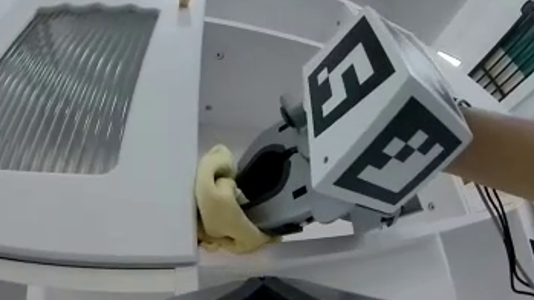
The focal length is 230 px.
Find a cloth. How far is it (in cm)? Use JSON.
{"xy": [219, 210], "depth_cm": 15.5}
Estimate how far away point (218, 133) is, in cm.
50.3
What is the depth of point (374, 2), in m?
2.814
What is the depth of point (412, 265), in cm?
50.0
